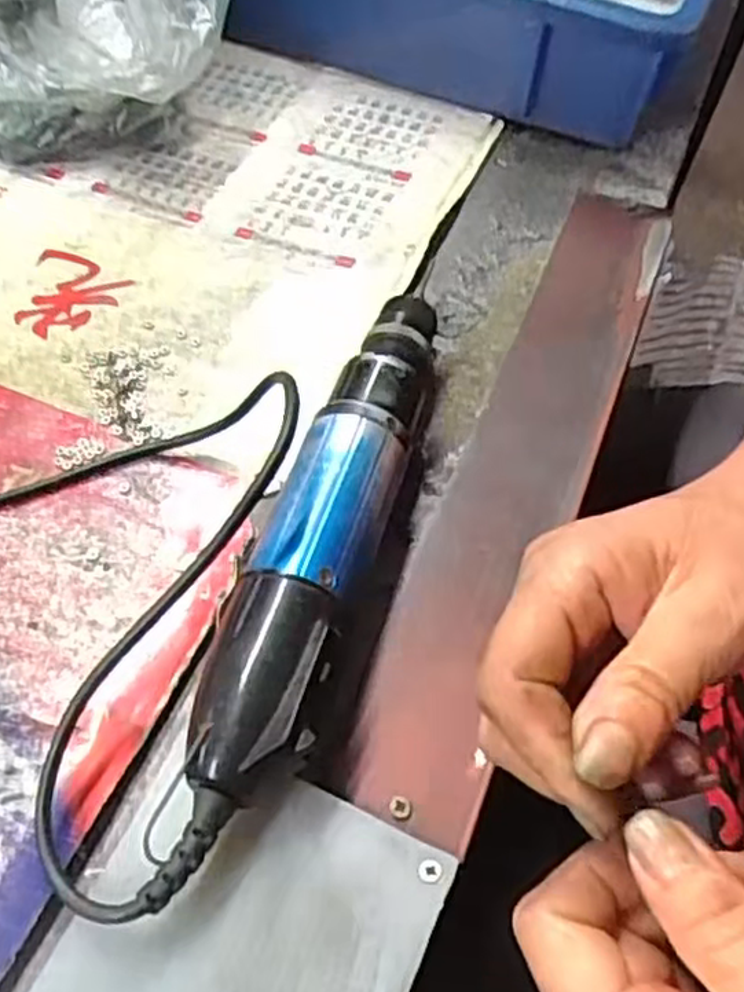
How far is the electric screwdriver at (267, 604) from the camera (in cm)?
30.8
